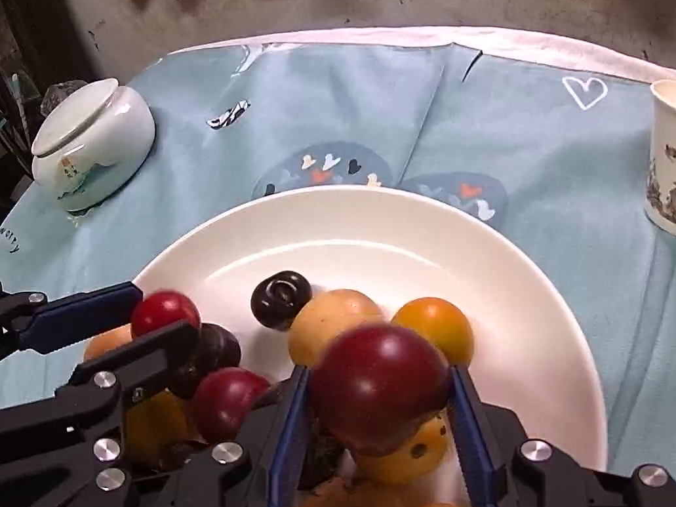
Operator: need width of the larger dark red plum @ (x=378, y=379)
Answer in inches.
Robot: 1.5
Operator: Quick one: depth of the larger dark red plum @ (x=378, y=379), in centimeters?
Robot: 10.6
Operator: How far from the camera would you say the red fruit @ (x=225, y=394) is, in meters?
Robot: 0.148
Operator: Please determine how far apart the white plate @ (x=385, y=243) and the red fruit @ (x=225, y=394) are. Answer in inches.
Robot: 4.4
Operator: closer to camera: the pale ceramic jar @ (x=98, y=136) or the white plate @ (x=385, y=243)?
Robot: white plate
